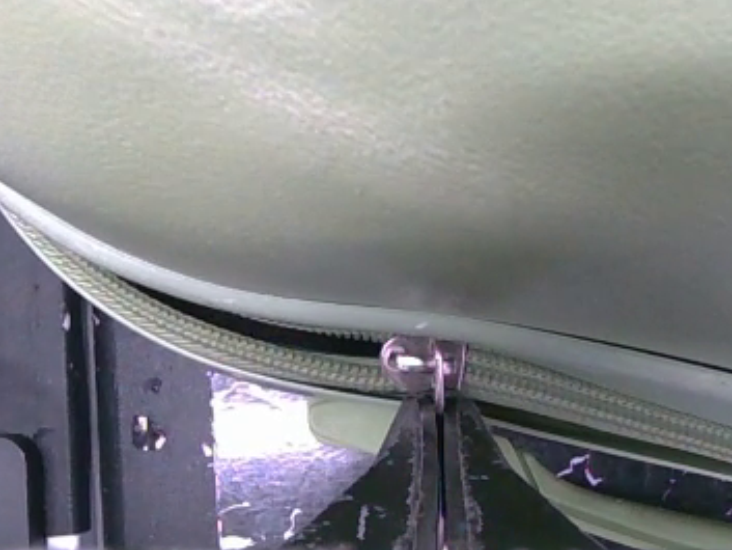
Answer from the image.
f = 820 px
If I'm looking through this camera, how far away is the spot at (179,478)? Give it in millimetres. Close to 267 mm.
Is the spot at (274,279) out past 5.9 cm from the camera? Yes
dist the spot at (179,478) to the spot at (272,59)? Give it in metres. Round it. My estimate is 0.20 m.
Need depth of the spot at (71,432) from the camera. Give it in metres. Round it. I'd say 0.26 m.
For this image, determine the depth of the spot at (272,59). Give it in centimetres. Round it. Approximately 10 cm.
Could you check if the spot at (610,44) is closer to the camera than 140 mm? Yes
